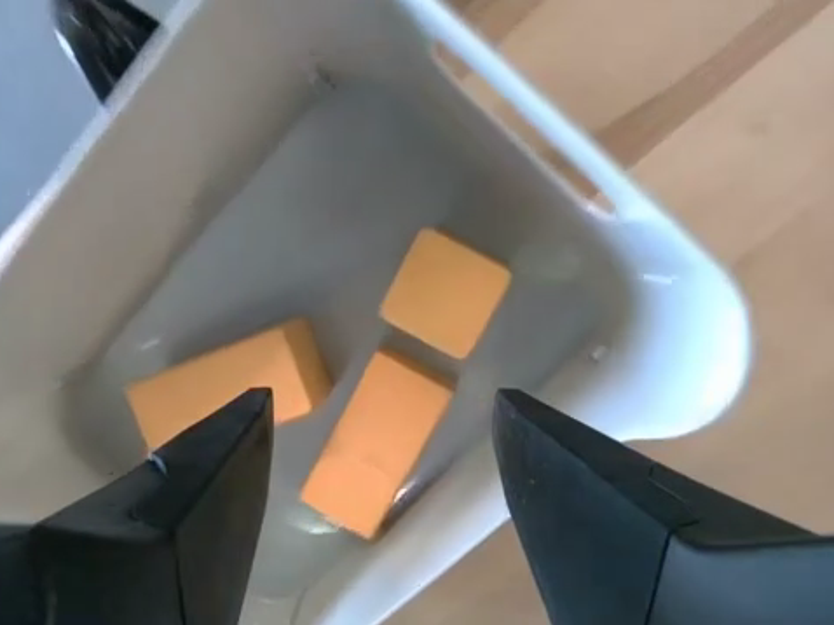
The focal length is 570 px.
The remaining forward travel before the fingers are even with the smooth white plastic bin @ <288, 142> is 11.2 centimeters.
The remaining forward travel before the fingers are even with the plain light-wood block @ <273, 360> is 6.9 centimeters.
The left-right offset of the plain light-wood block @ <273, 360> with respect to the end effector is 3.2 centimeters left.
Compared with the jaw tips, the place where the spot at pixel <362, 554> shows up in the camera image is lower.
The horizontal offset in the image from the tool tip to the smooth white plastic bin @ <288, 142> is 2.9 centimeters left.
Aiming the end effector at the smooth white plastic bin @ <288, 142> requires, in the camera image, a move up.
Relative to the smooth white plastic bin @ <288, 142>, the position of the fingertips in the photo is lower.
